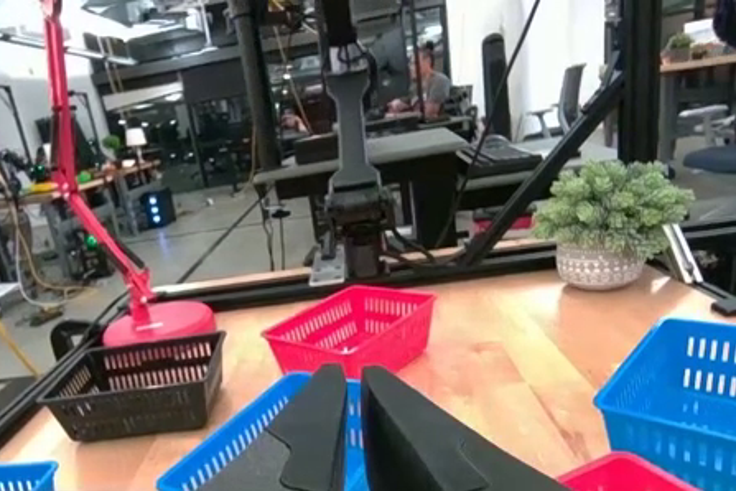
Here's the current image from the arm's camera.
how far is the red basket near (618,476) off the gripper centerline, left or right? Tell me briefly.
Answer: Approximately 15.1 centimetres right.
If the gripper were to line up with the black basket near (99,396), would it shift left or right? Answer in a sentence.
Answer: I'm going with left.
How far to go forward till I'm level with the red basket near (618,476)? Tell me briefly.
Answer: Still 12.5 centimetres.
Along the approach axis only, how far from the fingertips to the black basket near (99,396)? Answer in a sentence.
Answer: I'd say 30.6 centimetres.
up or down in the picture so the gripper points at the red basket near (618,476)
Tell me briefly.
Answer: Down in the wrist-cam view.
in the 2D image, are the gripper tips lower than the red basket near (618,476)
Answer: No.
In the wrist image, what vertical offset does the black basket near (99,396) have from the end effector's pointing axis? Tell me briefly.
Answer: Estimate: 17.7 centimetres down.
